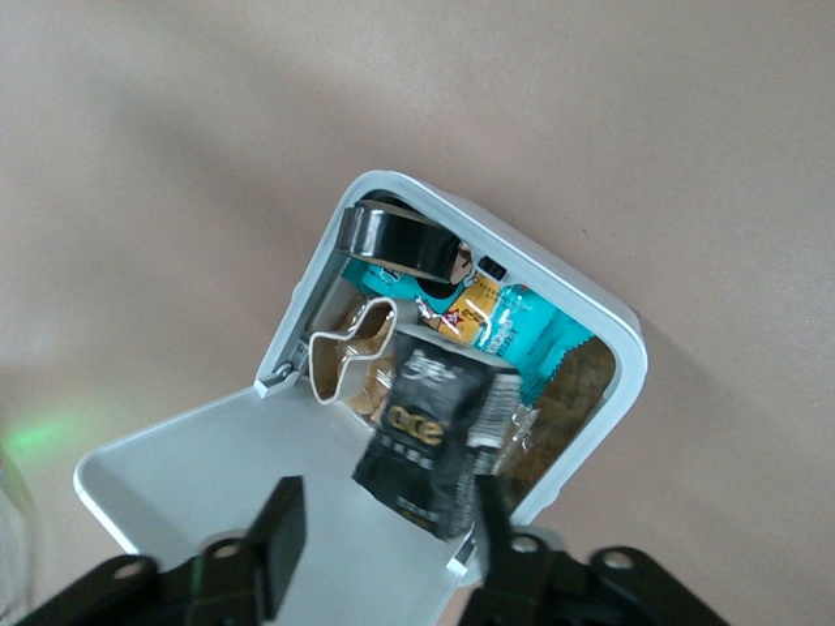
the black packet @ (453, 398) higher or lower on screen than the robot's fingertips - Higher.
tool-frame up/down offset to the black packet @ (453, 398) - 2.5cm up.
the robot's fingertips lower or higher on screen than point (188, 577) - Higher.
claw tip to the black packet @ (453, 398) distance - 4.5cm.
